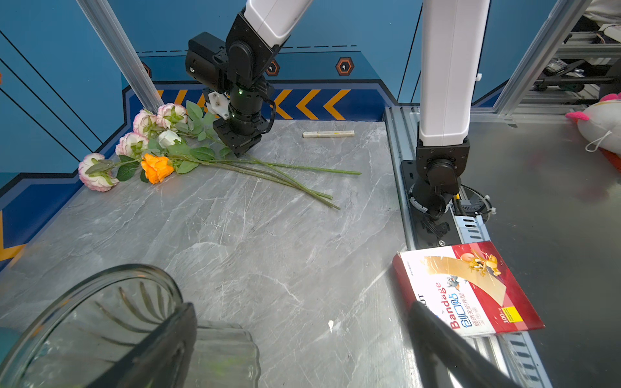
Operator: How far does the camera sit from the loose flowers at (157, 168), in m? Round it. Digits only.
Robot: 0.47
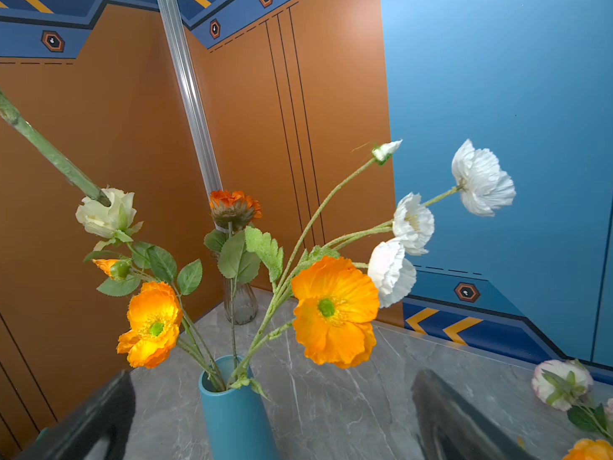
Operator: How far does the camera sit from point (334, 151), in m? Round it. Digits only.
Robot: 0.70
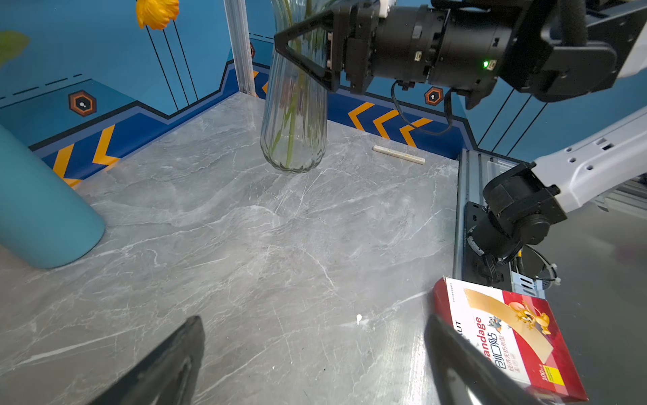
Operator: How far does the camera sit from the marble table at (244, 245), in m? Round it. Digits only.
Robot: 0.39
